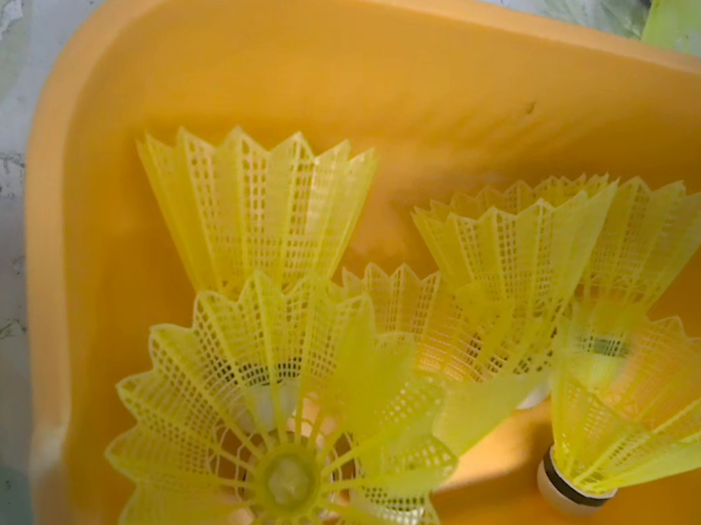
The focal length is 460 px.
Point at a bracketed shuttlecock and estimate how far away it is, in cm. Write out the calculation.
Pixel: (261, 209)
Edges: (163, 213), (361, 208)
Apparent size = sqrt((361 - 163)**2 + (213 - 208)**2) = 198 px
Real size ~ 5.0 cm
Distance from the camera = focal length * real size / apparent size = 460 * 5.0 / 198 = 11.6 cm
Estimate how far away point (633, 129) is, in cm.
16.8
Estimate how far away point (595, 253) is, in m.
0.170
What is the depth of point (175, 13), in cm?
9.0
